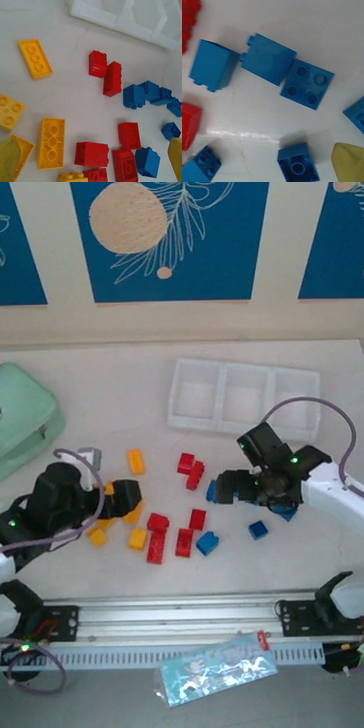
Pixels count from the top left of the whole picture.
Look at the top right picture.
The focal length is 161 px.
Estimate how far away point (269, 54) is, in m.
0.13
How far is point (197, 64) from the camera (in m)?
0.15
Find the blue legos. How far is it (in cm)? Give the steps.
Location: (267, 57)
Endpoints: (258, 76), (275, 42)
Size in pixels = √((275 − 258)² + (76 − 42)²) = 38 px
True size ≈ 3.1 cm
Distance from the camera = focal length × true size / size in pixels = 161 × 3.1 / 38 = 13.1 cm
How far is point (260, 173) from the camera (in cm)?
19.0
